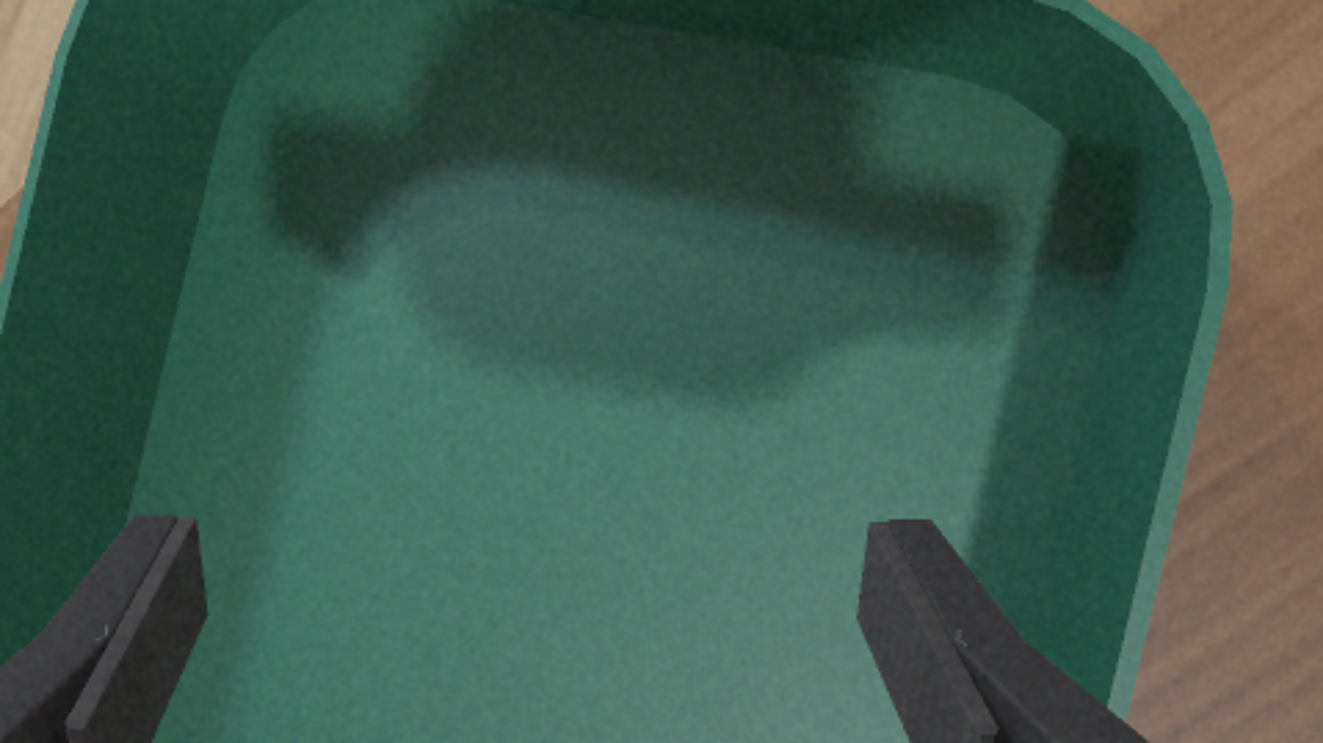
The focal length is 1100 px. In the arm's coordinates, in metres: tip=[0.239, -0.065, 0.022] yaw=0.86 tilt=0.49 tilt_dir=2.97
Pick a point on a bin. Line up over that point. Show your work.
Bin: at (570, 410)
Spot straight below the gripper: (635, 493)
Gap right in the image ≈ -0.012 m
Gap up in the image ≈ 0.014 m
Image right, in the arm's axes = (cos(yaw), sin(yaw)) = (cos(0.86), sin(0.86)) = (0.652, 0.758)
Image up, in the arm's axes = (-sin(yaw), cos(yaw)) = (-0.758, 0.652)
Move = gap right × image right + gap up × image up = -0.012 × (0.652, 0.758) + 0.014 × (-0.758, 0.652) = (-0.018, 0.000) m
New position = tip + move = (0.239, -0.065) + (-0.018, 0.000) = (0.221, -0.065) m
Distance to move = √((-0.018)² + 0.000²) = 0.018 m
Lined up before the move (within 0.02 m)? 0.018 < 0.02, so yes
